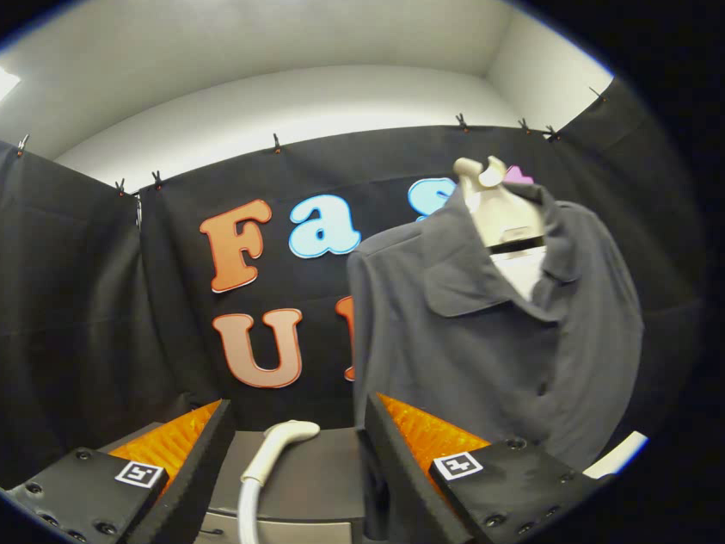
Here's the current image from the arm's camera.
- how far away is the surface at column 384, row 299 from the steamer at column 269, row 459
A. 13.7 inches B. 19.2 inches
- A
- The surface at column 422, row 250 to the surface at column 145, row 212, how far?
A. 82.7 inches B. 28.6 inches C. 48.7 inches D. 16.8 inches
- C
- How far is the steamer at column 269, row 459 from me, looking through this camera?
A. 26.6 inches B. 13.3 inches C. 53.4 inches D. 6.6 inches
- B
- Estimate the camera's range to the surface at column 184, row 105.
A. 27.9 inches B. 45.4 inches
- B
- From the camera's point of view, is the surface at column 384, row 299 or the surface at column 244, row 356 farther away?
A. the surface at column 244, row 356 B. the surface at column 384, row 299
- A
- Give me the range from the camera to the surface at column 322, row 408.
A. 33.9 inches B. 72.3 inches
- A
